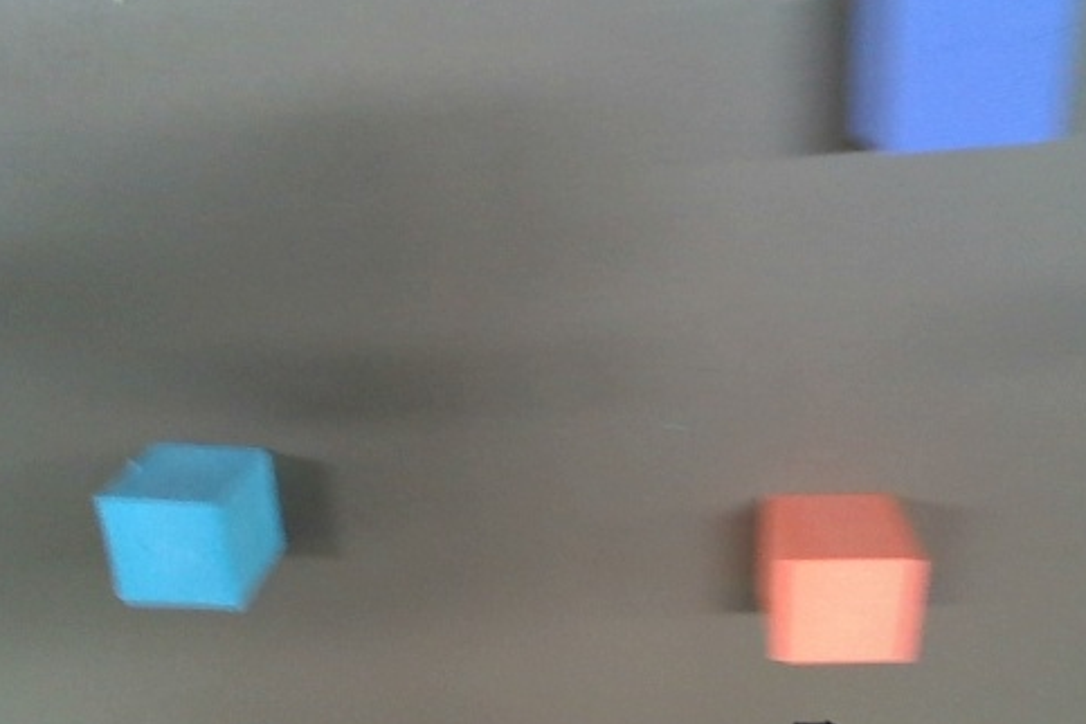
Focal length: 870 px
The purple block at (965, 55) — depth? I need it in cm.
30.2 cm.

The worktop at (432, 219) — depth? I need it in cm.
39.5 cm.

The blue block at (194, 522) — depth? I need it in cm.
40.4 cm.

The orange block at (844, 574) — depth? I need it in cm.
40.5 cm.

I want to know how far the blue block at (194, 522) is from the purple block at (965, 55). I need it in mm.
376 mm.

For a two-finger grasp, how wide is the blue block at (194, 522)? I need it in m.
0.089 m.

